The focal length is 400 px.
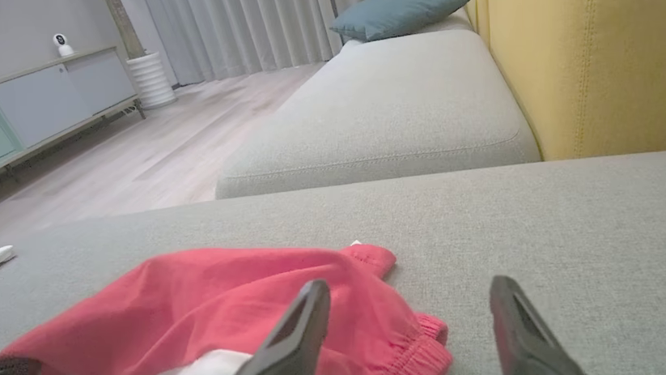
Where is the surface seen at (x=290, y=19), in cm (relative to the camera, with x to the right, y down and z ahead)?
(-33.5, -142.7, 383.4)

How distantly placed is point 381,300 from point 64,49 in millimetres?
3522

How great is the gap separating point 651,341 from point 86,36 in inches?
153.01

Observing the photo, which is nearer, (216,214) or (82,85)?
(216,214)

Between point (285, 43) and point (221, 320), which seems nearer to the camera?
point (221, 320)

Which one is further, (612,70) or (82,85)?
(82,85)

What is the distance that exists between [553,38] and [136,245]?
1.905 feet

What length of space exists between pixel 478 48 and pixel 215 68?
3.416 metres

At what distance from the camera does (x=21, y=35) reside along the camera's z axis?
9.509 ft

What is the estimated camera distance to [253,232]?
0.412 m

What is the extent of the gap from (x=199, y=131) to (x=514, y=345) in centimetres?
264.1

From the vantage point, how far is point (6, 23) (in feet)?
9.258

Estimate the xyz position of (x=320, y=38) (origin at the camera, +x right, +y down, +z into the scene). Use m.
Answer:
(-0.082, -1.286, 3.837)

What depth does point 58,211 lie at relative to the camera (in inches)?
73.14

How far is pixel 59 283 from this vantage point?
1.407ft

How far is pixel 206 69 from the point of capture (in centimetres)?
421.6

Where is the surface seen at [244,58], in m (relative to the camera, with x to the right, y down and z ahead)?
(-0.776, -1.150, 4.085)

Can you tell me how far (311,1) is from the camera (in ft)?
12.241

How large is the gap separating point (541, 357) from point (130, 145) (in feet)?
9.332

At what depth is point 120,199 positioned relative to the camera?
1802 mm

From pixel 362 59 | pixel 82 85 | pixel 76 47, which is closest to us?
pixel 362 59

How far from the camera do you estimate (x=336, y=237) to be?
35.5 centimetres

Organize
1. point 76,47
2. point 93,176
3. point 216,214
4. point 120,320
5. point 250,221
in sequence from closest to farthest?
point 120,320, point 250,221, point 216,214, point 93,176, point 76,47
